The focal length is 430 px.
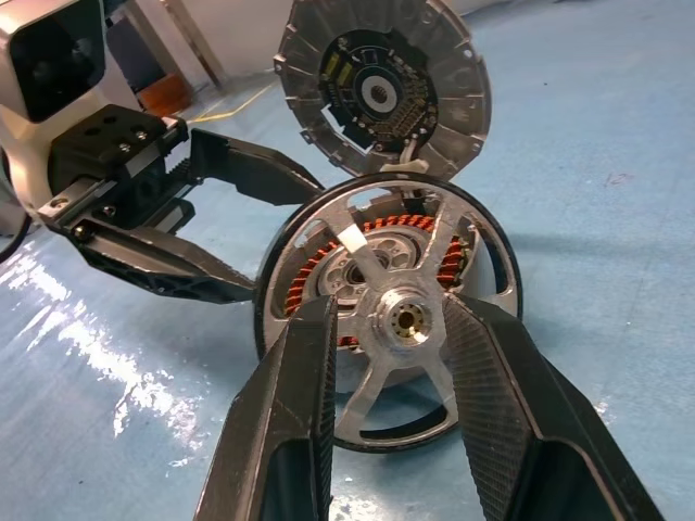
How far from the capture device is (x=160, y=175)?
0.202 metres

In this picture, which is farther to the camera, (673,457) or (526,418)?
(673,457)

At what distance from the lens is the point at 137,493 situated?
0.606ft

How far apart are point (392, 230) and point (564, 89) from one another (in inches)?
8.85

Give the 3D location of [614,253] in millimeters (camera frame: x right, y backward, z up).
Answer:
(109, -172, 3)

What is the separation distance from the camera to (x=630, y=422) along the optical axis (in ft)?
0.410

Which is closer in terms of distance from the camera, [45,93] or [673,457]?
[673,457]

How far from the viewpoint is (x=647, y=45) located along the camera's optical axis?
29.0cm

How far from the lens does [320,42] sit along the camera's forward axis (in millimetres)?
169

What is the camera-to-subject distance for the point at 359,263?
0.116 metres

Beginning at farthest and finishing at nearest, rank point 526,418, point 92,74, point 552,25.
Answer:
point 552,25 > point 92,74 > point 526,418

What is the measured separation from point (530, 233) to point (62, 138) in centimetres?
21.5

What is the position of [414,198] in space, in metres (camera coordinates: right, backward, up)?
(0.024, -0.149, 0.022)

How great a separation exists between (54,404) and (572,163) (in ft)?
1.113

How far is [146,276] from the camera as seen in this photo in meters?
0.161

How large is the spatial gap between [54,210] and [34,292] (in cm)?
34.2

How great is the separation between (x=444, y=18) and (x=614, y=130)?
15.1 centimetres

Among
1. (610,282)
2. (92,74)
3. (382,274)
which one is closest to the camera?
(382,274)

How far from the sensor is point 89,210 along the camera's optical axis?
171 mm

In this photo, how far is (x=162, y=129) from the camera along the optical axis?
0.629ft

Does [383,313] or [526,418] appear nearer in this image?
[526,418]

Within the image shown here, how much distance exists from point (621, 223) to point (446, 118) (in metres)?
0.090

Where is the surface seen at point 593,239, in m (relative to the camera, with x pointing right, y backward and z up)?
(0.106, -0.182, 0.009)
